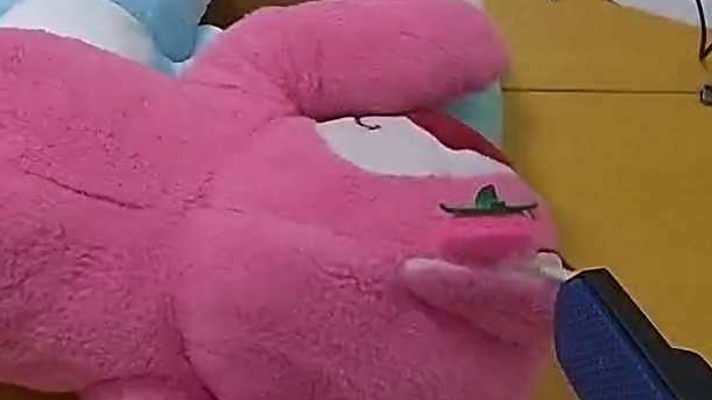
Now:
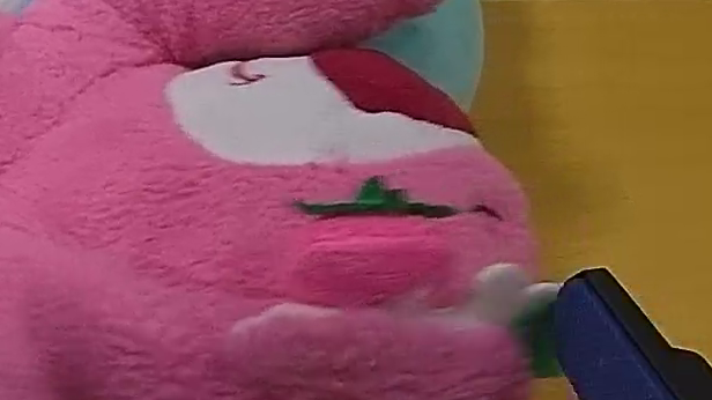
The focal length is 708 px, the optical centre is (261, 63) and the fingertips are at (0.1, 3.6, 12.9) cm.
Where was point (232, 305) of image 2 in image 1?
[402, 256]
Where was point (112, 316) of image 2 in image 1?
[326, 261]
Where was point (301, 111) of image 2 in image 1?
[414, 147]
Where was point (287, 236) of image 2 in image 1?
[426, 220]
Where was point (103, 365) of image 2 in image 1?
[314, 297]
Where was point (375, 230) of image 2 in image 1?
[480, 222]
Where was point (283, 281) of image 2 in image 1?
[430, 247]
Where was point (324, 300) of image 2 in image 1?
[455, 260]
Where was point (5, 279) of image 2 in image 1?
[236, 243]
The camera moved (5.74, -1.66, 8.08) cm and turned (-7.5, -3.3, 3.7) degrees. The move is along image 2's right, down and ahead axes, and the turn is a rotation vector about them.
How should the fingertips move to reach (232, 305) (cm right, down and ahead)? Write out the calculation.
In image 1: (402, 256)
Lens distortion: small
Corrected for the turn = (402, 256) rotated by (7.5, 3.3, -3.7) degrees = (450, 151)
Parallax in x = 450 - 232 = 218 px
Pixels from centre = 450 - 261 = 189 px
Depth = (focal length × move right - pixels from centre × move ahead) / parallax = (708 × 5.74 - 189 × 8.08) / 218 = (4063.92 - 1527.12) / 218 = 2536.8 / 218 = 11.6 cm
Right of the camera = (x - centre x) × depth / focal length = (232 - 261) × 11.6 / 708 = -0.5 cm
Down from the camera = (y - centre y) × depth / focal length = (305 - 63) × 11.6 / 708 = 4.0 cm
Offset = (right, down, depth) - fingertips = (-0.5, 4.0, 11.6) - (0.1, 3.6, 12.9) = (-0.6, 0.4, -1.3) cm
Between the fingers? yes
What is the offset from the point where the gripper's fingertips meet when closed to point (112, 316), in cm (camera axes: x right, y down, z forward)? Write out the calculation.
In image 1: (326, 261)
Lens distortion: large, but it mostly cancels out here
Corrected for the turn = (326, 261) rotated by (7.5, 3.3, -3.7) degrees = (375, 159)
Parallax in x = 375 - 112 = 263 px
Pixels from centre = 375 - 261 = 114 px
Depth = (focal length × move right - pixels from centre × move ahead) / parallax = (708 × 5.74 - 114 × 8.08) / 263 = (4063.92 - 921.12) / 263 = 3142.8 / 263 = 11.9 cm
Right of the camera ≈ -2.7 cm
Down from the camera ≈ 4.5 cm
Offset = (right, down, depth) - fingertips = (-2.7, 4.5, 11.9) - (0.1, 3.6, 12.9) = (-2.8, 0.9, -1.0) cm
Between the fingers? maybe
